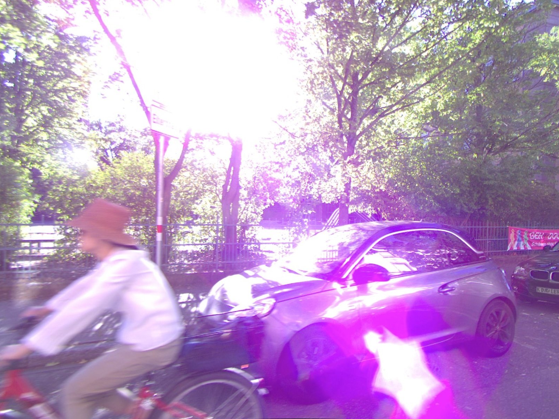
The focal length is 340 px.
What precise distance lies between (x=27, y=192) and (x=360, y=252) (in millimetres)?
9309

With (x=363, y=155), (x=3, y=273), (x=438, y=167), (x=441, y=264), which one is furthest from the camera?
(x=438, y=167)

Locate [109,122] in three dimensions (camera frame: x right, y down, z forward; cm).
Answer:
(-3329, -1656, 7012)

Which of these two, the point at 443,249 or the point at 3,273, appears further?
the point at 3,273

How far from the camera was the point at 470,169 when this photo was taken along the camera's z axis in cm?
882

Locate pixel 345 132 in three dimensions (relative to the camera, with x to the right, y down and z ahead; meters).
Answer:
(1.90, -2.12, 9.74)

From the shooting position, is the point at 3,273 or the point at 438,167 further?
the point at 438,167

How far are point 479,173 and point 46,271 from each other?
10570 millimetres

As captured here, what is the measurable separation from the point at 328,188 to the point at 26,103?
14979mm

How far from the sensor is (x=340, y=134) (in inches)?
365

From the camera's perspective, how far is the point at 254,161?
33.2 ft

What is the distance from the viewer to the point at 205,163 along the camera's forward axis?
9.72m

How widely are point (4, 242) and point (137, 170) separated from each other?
3155 mm

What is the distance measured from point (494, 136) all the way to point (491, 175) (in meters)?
2.97

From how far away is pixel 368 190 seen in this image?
828 cm

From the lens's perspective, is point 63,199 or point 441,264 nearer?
point 441,264

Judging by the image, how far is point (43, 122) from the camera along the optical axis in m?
16.4

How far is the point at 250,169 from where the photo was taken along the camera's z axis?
32.6ft

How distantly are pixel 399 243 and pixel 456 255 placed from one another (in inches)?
30.1

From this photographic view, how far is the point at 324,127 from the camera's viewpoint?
7734mm

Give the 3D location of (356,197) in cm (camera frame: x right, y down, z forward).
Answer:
(196, -29, 856)

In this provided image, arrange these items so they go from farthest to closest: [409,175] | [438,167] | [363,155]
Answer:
[438,167]
[409,175]
[363,155]

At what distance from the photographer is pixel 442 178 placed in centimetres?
1055
